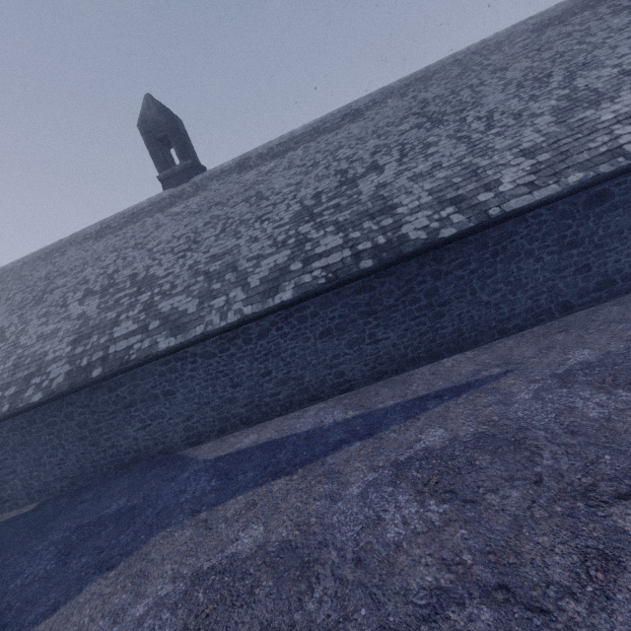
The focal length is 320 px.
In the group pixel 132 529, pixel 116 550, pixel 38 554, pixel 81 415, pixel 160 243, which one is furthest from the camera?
pixel 160 243

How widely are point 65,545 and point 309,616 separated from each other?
6.36 metres

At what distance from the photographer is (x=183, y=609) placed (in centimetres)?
405

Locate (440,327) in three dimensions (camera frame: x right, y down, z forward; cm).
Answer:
(316, 31, 799)

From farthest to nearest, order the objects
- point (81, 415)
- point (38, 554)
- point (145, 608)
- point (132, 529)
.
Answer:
point (81, 415) → point (38, 554) → point (132, 529) → point (145, 608)

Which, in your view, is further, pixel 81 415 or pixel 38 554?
pixel 81 415

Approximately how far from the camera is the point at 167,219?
1302 cm

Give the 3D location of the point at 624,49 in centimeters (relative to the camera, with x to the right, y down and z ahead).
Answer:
(897, -771, 916)

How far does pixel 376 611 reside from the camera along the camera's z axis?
3.16 meters

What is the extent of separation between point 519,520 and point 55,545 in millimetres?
8944

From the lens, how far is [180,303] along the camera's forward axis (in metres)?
9.31

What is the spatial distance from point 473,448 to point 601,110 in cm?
940

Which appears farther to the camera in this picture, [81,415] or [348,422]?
[81,415]

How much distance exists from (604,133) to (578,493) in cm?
866

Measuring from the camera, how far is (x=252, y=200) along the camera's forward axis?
1158 cm

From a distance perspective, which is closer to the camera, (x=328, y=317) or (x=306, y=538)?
(x=306, y=538)

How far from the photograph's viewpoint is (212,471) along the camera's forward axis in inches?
284

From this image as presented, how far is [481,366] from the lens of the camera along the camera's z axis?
701 cm

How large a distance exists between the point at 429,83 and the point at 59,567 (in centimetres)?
1764

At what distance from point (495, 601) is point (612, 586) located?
95 centimetres

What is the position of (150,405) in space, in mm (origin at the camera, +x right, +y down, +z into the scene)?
(-4654, 2542, 8891)

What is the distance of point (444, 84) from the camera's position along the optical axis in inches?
460

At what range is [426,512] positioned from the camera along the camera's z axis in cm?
402
